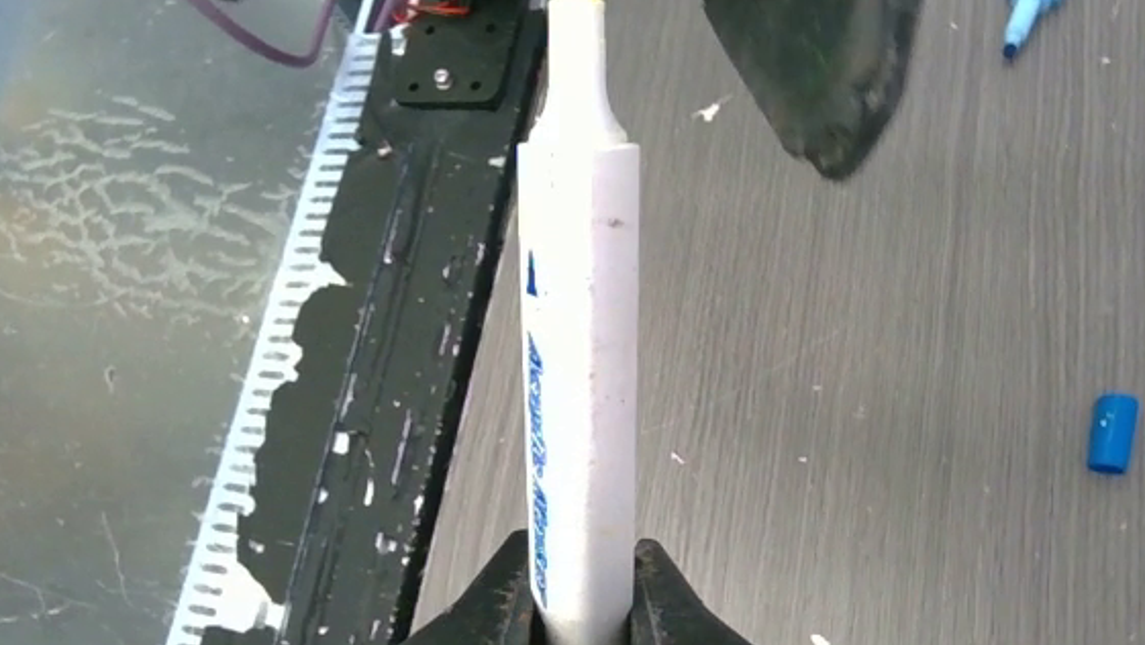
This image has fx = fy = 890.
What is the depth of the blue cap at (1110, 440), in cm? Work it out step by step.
True size ≈ 3.2 cm
Edges: (1105, 471), (1118, 395)
Size in pixels = √((1118 − 1105)² + (471 − 395)²) = 77 px
Distance = focal length × true size / size in pixels = 890 × 3.2 / 77 = 37.0 cm
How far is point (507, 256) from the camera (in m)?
0.476
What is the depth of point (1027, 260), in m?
0.399
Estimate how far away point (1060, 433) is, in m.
0.374
